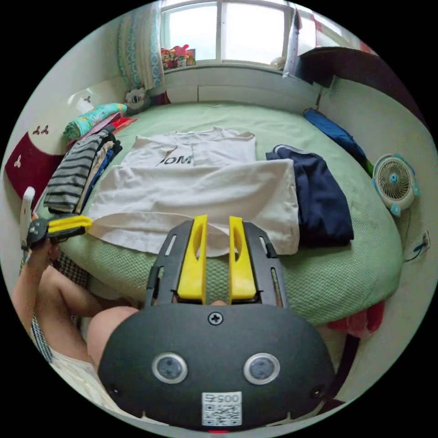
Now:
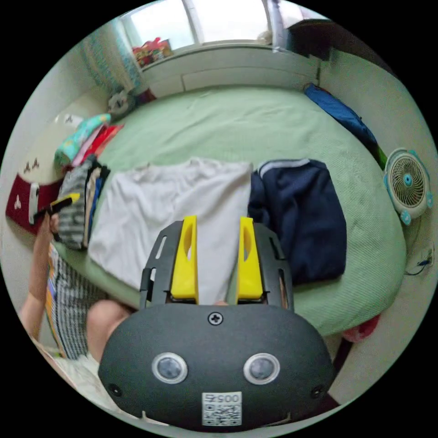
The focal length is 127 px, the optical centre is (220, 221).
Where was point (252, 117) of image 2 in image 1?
[258, 126]
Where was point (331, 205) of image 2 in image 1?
[331, 184]
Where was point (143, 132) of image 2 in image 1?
[157, 125]
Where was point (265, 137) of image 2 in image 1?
[271, 139]
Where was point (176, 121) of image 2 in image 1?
[190, 120]
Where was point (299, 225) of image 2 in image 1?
[309, 191]
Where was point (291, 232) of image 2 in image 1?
[306, 190]
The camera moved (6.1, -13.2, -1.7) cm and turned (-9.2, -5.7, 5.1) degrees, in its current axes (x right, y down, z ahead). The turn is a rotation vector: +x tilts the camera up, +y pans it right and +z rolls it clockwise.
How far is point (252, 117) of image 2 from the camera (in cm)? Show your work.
Match in image 1: (258, 126)
Lens distortion: too large to triangulate
Estimated depth ≈ 45.8 cm
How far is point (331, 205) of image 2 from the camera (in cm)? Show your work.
Match in image 1: (331, 184)
Lens distortion: too large to triangulate
Estimated depth ≈ 22.8 cm
